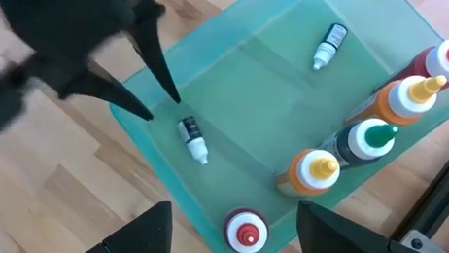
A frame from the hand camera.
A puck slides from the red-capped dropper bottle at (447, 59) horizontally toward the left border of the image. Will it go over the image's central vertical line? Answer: yes
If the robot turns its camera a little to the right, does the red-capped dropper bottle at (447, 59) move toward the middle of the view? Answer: yes
